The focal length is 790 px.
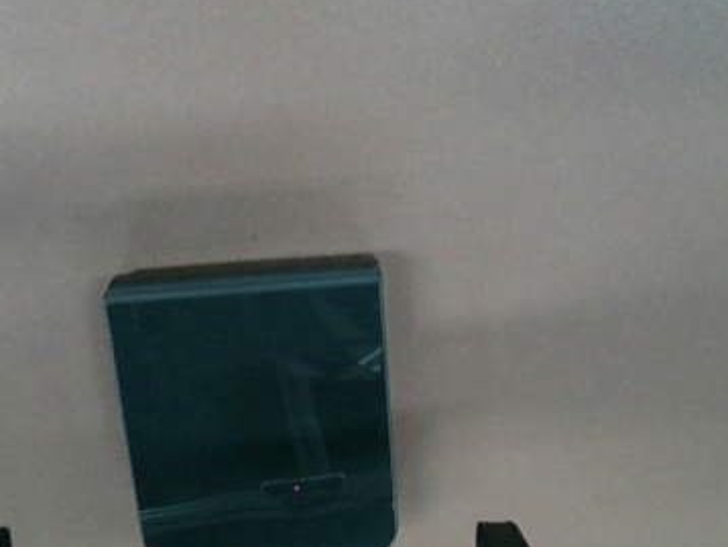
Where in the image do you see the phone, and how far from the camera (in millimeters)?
(253, 413), 204 millimeters

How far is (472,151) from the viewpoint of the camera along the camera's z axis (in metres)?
0.204

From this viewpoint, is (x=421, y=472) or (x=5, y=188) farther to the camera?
(x=421, y=472)

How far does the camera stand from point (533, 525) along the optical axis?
0.771ft

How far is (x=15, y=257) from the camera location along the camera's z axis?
0.207 metres

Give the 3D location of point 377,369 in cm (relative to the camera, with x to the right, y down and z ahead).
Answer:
(0.3, 2.4, 20.3)

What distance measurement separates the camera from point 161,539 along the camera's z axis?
0.212 m

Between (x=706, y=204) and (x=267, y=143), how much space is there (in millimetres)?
115

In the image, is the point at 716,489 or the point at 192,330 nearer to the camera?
the point at 192,330

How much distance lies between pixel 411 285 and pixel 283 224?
0.038 meters

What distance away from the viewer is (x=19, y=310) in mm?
211

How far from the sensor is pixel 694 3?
0.645 ft

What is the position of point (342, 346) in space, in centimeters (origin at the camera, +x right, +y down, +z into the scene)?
(-0.6, 1.8, 20.1)

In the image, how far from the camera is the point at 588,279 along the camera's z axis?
0.705 feet

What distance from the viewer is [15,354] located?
21.4 centimetres

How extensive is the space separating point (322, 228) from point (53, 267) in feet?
0.242

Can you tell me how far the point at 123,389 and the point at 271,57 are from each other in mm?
93

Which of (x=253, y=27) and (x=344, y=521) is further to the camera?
(x=344, y=521)
